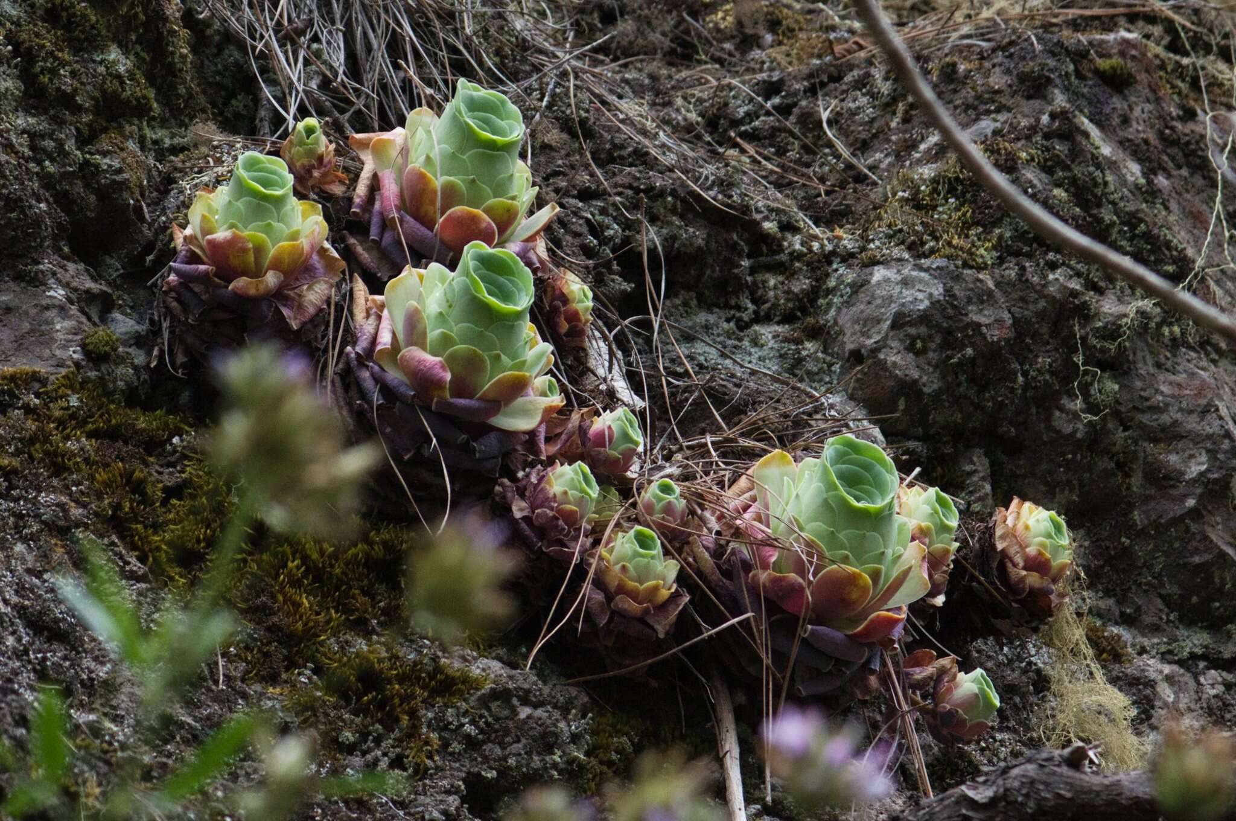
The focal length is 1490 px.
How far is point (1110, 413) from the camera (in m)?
1.047
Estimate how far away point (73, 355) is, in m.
0.767
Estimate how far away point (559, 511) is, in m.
0.753
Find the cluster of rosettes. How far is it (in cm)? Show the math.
Pixel: (589, 464)
Opposite edges: (238, 173), (997, 699)
Span in the image = √((997 − 238)² + (699 − 173)²) = 923 px
True span ≈ 47.6 cm
Distance = focal length × true span ÷ span in the image = 1490 × 47.6 ÷ 923 = 76.8 cm
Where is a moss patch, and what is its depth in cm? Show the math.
Pixel: (1087, 694)
Opposite edges: (1057, 612), (1116, 771)
Span in the image = √((1116 − 1057)² + (771 − 612)²) = 170 px
True span ≈ 10.4 cm
Distance = focal length × true span ÷ span in the image = 1490 × 10.4 ÷ 170 = 91.2 cm
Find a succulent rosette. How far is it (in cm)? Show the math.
Pixel: (834, 539)
Opposite edges: (780, 450), (894, 635)
Span in the image = √((894 − 780)² + (635 − 450)²) = 217 px
True span ≈ 11.0 cm
Distance = focal length × true span ÷ span in the image = 1490 × 11.0 ÷ 217 = 75.5 cm
